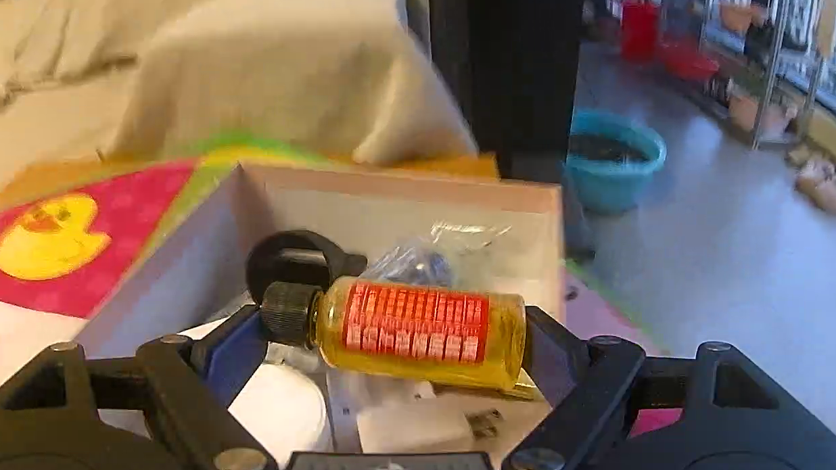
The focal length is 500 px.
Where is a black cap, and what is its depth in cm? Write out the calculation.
Pixel: (286, 304)
Edge pixels: (281, 343), (295, 283)
Span in pixels = sqrt((295 - 281)^2 + (343 - 283)^2) = 62 px
Physical span ≈ 1.6 cm
Distance from the camera = focal length * physical span / span in pixels = 500 * 1.6 / 62 = 12.9 cm
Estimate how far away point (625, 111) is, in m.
1.913
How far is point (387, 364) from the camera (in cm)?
12.0
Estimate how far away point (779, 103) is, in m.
1.596
